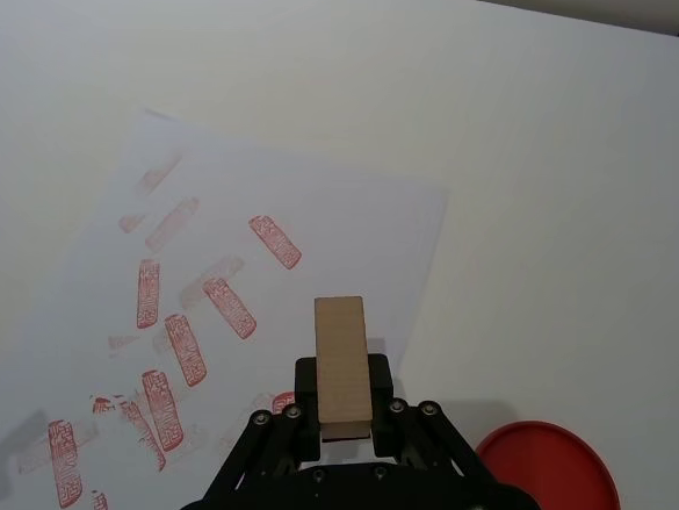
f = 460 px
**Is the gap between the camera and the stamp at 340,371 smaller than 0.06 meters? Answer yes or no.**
no

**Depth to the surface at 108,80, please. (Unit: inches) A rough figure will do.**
13 inches, roughly.

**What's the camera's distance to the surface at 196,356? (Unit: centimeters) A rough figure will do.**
Estimated at 24 centimeters.

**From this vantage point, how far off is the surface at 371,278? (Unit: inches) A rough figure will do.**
I'd say 10 inches.

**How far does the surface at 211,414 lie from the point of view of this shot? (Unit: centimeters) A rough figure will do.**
Approximately 23 centimeters.

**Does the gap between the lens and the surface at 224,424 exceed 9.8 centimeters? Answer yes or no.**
yes

